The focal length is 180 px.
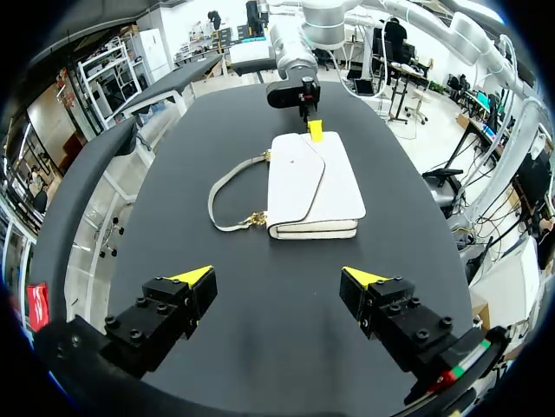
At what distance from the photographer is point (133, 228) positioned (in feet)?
1.02

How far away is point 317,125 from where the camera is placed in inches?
12.31

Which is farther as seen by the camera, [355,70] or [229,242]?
[355,70]

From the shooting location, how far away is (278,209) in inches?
9.87

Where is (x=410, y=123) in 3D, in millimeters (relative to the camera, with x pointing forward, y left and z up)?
(1819, -1812, 1124)

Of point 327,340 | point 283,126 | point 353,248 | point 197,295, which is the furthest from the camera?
point 283,126

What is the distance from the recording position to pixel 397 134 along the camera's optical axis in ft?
5.46

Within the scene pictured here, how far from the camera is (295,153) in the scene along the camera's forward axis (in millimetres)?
307

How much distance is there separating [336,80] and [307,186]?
3.85 m

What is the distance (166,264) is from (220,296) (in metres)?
0.12

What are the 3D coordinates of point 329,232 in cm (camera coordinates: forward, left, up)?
(25.5, -7.6, -3.7)

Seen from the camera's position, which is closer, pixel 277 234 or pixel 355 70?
pixel 277 234

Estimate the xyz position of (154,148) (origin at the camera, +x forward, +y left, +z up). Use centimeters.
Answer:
(185.1, 153.7, 72.3)

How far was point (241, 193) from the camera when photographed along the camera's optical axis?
1.118 feet

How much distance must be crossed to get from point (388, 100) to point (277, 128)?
1.87 m

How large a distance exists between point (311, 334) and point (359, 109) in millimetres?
635

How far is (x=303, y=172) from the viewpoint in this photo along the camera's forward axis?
276 mm

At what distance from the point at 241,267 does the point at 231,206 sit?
0.379ft

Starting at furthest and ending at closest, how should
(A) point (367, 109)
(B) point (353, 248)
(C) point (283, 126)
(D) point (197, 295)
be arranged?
(A) point (367, 109) → (C) point (283, 126) → (B) point (353, 248) → (D) point (197, 295)

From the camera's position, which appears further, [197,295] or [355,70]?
[355,70]

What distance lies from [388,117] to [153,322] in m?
2.46

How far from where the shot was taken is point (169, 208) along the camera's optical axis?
0.33 meters

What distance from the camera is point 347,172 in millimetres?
272
